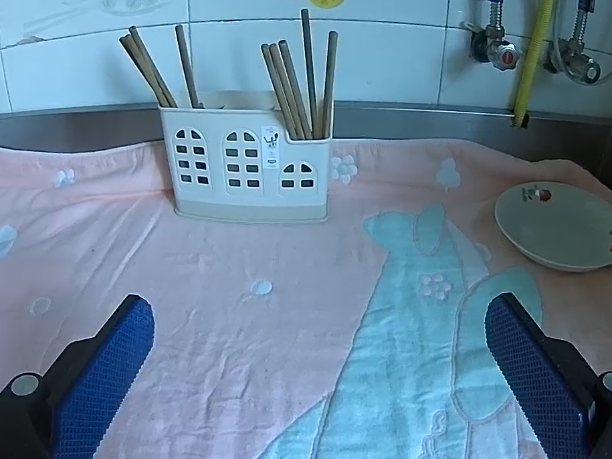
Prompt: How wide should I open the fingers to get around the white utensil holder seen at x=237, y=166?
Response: Roughly 7 in

